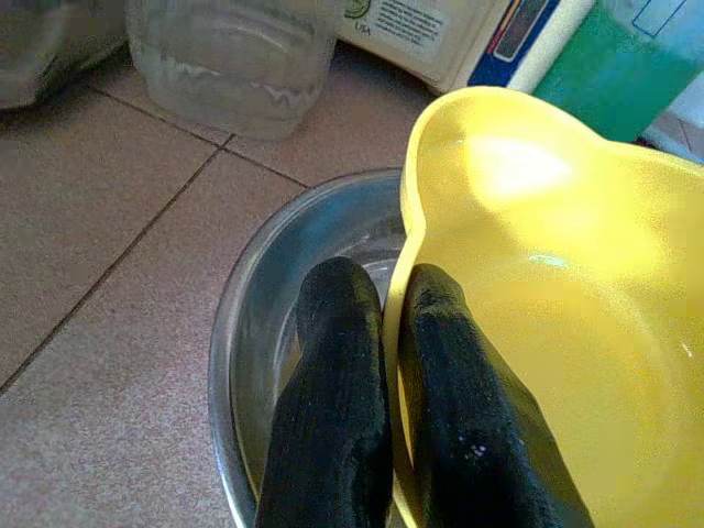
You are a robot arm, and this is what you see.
Question: Compared with the spot at [393, 334], is the spot at [158, 251] closer to the camera? Write 1 for yes and 0 for no.
Answer: 0

Question: Determine the distance from the spot at [393, 334] to the spot at [79, 239].
Answer: 4.9 in.

Question: how far apart the spot at [149, 351] and the spot at [158, 251]
Answer: 1.5 in.

Question: distance the spot at [188, 375] and the spot at [43, 151]
Answer: 4.2 in.

Question: does the spot at [43, 151] sit further than 4 in away from the lens
Write 1 for yes and 0 for no.
Answer: 1

